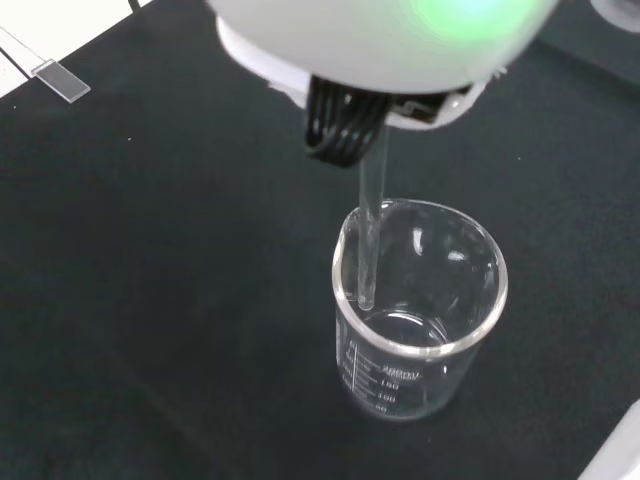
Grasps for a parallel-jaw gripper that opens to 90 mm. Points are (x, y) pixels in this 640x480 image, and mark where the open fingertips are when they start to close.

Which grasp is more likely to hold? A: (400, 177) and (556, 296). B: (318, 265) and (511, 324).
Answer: B

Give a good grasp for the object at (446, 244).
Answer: [[335, 231], [491, 365]]

